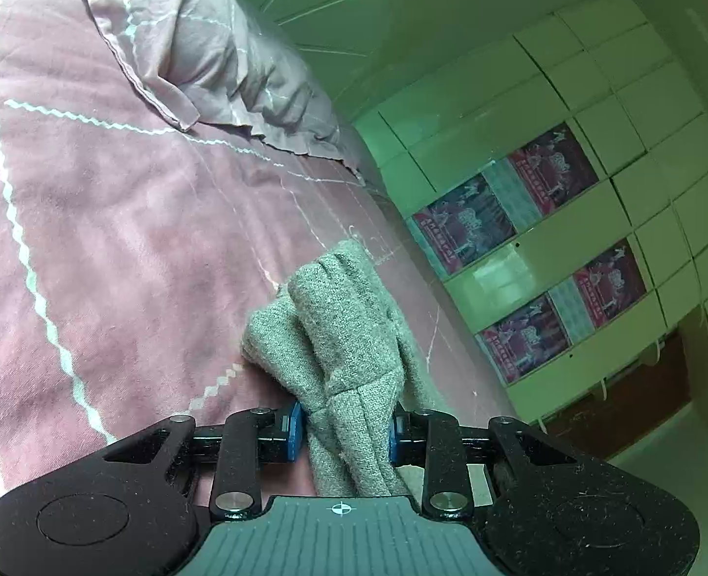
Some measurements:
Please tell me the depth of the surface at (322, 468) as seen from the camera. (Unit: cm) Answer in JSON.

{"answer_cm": 12.4}

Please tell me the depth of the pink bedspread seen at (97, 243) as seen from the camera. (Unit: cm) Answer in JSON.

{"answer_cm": 11.2}

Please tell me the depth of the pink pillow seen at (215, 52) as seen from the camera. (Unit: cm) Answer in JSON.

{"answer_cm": 24.1}

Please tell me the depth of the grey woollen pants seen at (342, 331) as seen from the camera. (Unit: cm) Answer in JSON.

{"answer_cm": 12.9}

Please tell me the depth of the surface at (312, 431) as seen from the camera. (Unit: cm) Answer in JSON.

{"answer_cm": 12.8}

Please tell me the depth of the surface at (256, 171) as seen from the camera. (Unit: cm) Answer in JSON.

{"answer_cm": 31.4}

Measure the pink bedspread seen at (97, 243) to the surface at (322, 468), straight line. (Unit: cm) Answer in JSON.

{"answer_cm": 11.9}

